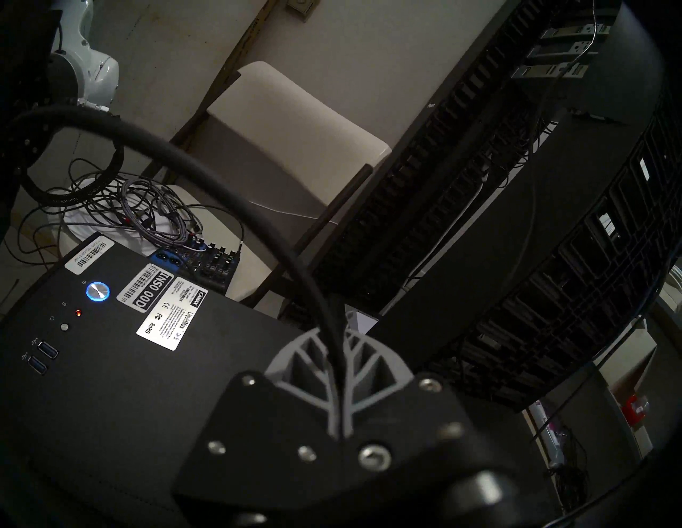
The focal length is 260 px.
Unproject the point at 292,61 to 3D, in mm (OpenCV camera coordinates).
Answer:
(-149, -653, 790)

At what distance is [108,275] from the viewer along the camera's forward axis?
0.592 ft

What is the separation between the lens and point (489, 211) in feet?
1.176

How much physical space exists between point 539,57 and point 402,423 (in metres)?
0.953

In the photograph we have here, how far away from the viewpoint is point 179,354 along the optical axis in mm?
175

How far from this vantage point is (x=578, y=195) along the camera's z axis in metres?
0.244

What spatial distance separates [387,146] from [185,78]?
0.614 m

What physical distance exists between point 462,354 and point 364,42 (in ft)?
3.132

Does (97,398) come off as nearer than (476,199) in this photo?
Yes

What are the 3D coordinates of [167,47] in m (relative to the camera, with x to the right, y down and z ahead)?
(-0.494, -0.612, 0.608)

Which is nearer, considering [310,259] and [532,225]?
[532,225]

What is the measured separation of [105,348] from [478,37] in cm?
119.3

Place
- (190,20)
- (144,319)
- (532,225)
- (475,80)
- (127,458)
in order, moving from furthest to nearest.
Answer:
1. (475,80)
2. (190,20)
3. (532,225)
4. (144,319)
5. (127,458)

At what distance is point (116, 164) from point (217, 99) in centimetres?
58.0

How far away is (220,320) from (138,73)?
869mm

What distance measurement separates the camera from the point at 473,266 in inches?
13.37

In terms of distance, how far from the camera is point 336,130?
0.644 metres

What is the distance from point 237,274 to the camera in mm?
588

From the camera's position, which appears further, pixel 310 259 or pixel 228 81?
pixel 310 259

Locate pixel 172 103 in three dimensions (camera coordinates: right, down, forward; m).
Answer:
(-0.485, -0.454, 0.673)

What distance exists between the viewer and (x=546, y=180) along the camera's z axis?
29.1cm

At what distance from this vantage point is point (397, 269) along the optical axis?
108.1 cm

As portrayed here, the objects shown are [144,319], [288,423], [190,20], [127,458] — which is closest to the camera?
[288,423]
